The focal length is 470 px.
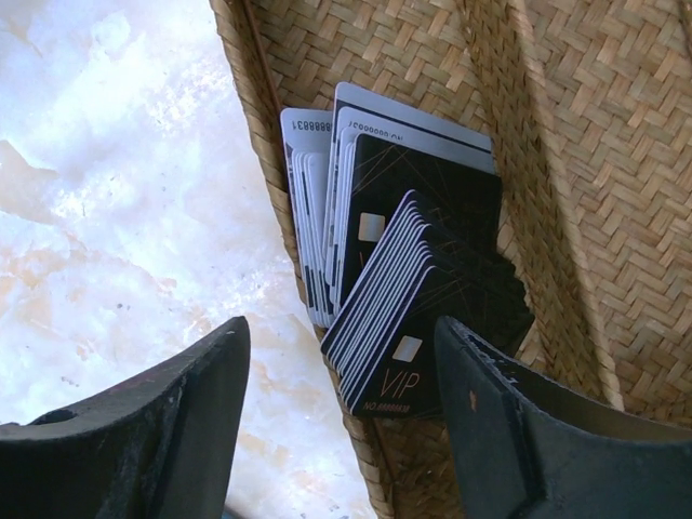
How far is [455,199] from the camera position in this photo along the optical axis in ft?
0.526

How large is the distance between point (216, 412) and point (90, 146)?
0.503 ft

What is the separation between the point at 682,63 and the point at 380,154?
0.141m

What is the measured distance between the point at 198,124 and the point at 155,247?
57 mm

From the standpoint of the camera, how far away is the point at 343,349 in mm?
140

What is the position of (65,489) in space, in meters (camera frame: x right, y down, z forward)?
(-0.032, 0.026, 0.053)

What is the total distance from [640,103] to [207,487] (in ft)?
0.679

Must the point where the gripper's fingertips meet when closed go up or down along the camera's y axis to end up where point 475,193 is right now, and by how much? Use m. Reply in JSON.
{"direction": "up", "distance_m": 0.045}

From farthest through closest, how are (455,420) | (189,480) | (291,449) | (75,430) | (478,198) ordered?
1. (291,449)
2. (478,198)
3. (455,420)
4. (189,480)
5. (75,430)

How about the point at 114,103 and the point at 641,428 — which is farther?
the point at 114,103

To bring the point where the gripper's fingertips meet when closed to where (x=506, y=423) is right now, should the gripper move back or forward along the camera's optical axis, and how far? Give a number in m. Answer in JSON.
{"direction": "back", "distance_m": 0.066}

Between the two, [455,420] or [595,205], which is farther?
[595,205]

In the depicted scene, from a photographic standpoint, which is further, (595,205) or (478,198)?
(595,205)

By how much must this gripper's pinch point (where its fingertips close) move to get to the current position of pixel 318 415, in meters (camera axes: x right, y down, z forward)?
(-0.011, 0.050, 0.064)

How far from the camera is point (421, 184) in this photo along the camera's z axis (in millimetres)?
150

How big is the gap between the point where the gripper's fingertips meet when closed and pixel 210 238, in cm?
8.9

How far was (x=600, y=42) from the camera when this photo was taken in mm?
185

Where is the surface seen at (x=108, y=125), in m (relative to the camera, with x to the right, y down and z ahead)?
(-0.104, -0.058, 0.206)

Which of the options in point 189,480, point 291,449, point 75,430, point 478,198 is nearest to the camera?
point 75,430

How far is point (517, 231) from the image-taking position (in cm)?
18.8

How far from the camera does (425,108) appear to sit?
0.194 metres

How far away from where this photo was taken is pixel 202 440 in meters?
0.100

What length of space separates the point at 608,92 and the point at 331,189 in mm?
130

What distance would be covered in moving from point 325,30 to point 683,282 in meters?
0.184

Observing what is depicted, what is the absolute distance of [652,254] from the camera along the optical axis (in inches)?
7.56

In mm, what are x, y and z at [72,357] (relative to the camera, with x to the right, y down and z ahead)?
(-127, 45, 217)

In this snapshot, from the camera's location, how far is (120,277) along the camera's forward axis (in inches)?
8.36
